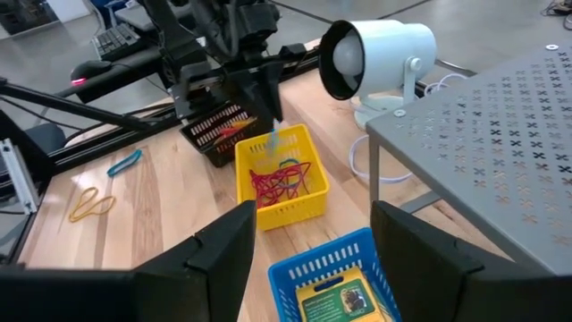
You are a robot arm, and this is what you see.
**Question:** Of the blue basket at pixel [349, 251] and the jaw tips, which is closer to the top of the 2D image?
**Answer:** the jaw tips

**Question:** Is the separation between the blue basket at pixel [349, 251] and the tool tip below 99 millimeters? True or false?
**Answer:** false

